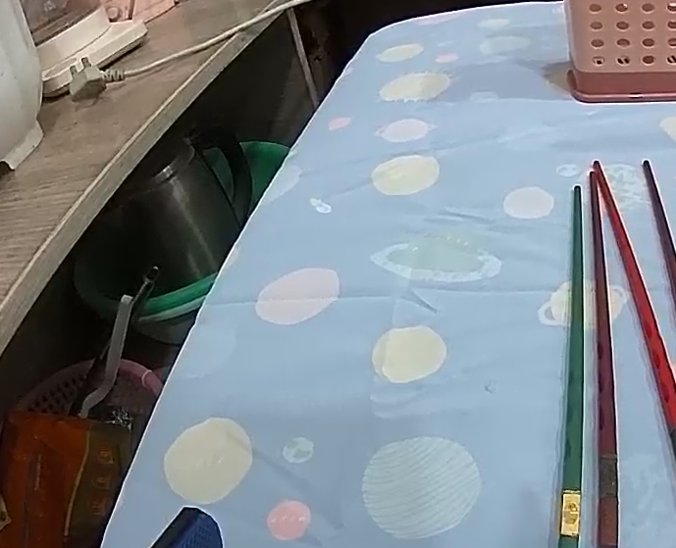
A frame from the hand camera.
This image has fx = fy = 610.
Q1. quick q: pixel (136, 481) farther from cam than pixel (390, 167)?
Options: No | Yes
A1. No

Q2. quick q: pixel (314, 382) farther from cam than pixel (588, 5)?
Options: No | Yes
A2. No

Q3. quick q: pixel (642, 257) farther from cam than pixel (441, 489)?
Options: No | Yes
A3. Yes

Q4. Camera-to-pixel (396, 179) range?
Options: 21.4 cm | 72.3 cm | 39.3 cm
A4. 39.3 cm

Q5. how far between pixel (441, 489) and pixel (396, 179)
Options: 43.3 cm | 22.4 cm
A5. 22.4 cm

